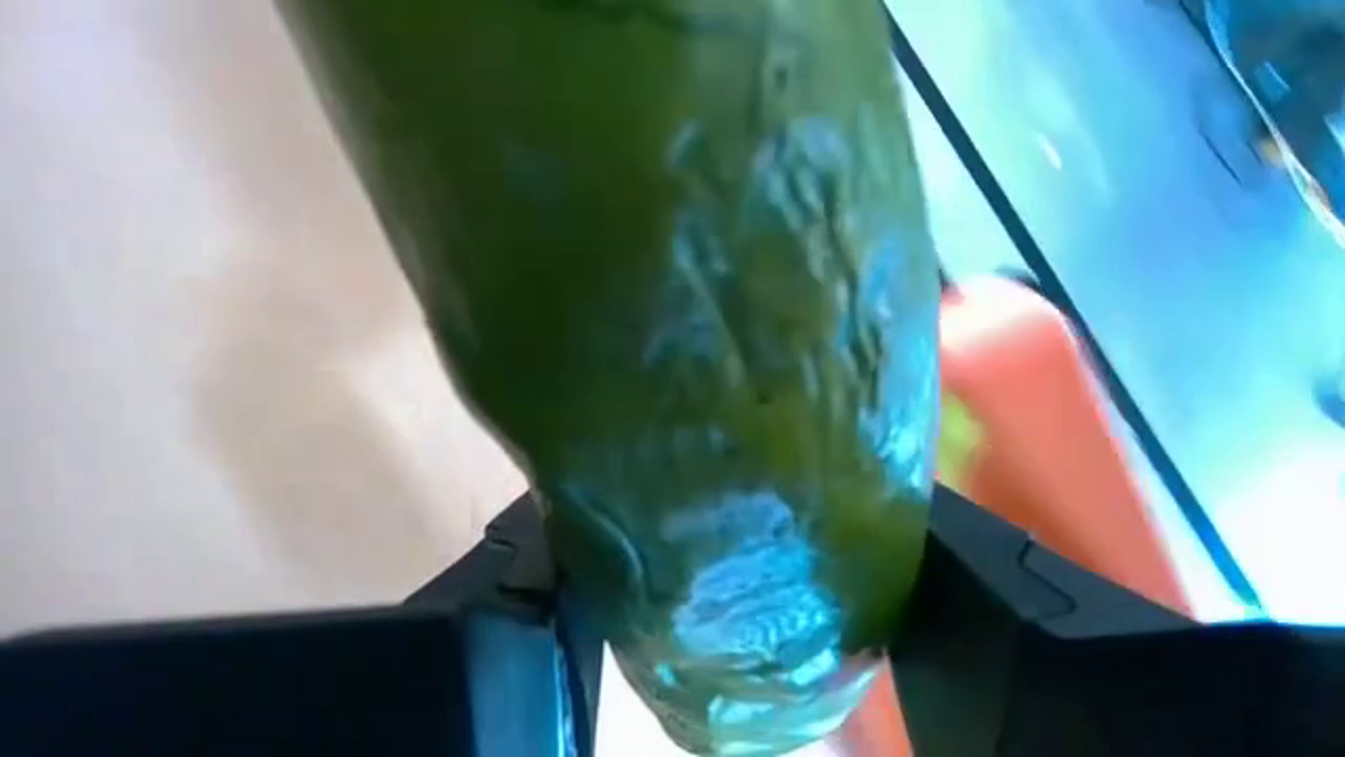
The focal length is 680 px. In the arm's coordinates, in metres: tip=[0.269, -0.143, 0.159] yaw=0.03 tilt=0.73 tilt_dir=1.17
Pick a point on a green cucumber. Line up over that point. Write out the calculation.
Green cucumber: pixel (673, 316)
Where the gripper would land: (738, 496)
Gap right in the picture ≈ -0.030 m
Gap up in the picture ≈ 0.008 m
Picture right, in the arm's axes = (cos(yaw), sin(yaw)) = (cos(0.03), sin(0.03)) = (1.000, 0.030)
Picture up, in the arm's axes = (-sin(yaw), cos(yaw)) = (-0.030, 1.000)
Move = gap right × picture right + gap up × picture up = -0.030 × (1.000, 0.030) + 0.008 × (-0.030, 1.000) = (-0.030, 0.007) m
Goal = tip + move = (0.269, -0.143) + (-0.030, 0.007) = (0.239, -0.136) m
Length of the move = √((-0.030)² + 0.007²) = 0.031 m
Lined up before moving (within 0.02 m)? 0.031 ≥ 0.02, so no
